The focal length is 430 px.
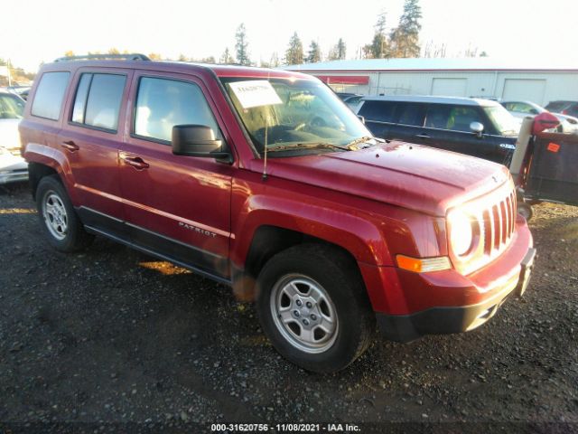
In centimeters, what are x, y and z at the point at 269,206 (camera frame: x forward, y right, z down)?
(281, -13, -7)

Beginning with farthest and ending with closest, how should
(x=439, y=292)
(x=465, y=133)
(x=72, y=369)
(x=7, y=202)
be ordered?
1. (x=465, y=133)
2. (x=7, y=202)
3. (x=72, y=369)
4. (x=439, y=292)

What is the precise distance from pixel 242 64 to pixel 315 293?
98.3 inches

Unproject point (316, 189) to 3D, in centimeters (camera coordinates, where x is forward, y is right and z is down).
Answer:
(268, 17, -17)

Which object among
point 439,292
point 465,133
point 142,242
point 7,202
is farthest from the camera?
point 465,133

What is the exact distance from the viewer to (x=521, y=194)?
607cm

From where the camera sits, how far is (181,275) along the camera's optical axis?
4.33 metres

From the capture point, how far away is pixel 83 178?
4156 mm

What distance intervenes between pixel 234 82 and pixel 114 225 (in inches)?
71.9

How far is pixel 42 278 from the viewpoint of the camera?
4.22 metres

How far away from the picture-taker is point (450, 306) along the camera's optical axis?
7.79 feet

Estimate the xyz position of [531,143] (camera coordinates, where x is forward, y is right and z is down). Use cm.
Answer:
(596, 339, -103)

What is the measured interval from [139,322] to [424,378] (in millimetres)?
2240

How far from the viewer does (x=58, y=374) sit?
9.36ft

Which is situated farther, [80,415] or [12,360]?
[12,360]

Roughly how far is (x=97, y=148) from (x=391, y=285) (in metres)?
2.95

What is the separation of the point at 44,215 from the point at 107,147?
1804 millimetres

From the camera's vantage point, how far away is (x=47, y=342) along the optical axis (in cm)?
320

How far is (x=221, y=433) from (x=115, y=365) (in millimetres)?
1000

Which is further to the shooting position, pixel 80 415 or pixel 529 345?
pixel 529 345

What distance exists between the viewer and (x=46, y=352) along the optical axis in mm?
3082

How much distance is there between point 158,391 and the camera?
273 centimetres
